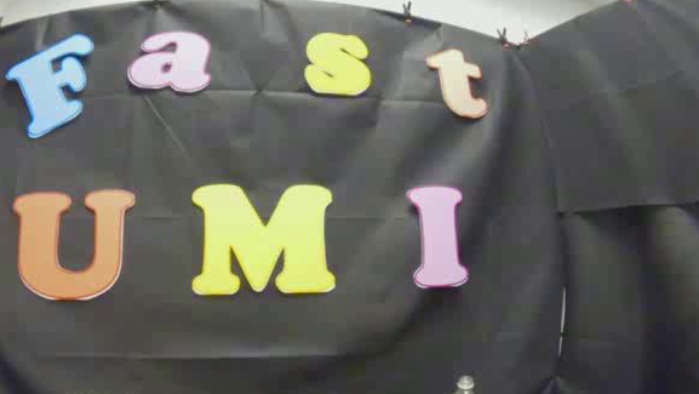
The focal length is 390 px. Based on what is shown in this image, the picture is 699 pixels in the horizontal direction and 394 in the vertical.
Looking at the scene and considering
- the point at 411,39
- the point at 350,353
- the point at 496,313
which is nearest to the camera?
the point at 350,353

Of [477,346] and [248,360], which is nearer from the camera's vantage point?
[248,360]

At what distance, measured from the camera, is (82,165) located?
32.19 inches

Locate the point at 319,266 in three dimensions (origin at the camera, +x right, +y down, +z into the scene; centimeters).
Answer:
(-7.1, 18.6, 90.9)

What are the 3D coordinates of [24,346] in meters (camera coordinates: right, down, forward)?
(-0.726, 0.353, 0.589)

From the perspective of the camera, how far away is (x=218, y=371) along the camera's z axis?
2.445ft

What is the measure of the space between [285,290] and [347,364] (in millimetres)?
251

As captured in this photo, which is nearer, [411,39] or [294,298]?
[294,298]

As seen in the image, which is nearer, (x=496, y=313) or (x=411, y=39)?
(x=496, y=313)

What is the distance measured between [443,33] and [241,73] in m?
0.783

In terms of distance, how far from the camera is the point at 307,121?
1051 mm

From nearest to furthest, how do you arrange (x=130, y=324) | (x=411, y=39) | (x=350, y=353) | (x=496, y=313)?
(x=130, y=324)
(x=350, y=353)
(x=496, y=313)
(x=411, y=39)

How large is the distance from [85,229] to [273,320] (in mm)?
514

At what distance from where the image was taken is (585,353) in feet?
2.981

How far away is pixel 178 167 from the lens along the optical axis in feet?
2.961

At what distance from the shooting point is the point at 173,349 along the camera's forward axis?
73.0cm

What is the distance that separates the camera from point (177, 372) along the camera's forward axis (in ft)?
2.338

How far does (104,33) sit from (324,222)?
96.1cm

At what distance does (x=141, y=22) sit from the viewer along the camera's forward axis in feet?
3.286

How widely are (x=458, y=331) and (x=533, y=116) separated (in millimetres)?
881

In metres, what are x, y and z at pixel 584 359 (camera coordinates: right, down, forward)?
(0.739, 0.472, 0.906)

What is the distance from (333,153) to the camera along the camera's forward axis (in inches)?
41.02

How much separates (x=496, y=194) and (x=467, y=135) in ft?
0.727
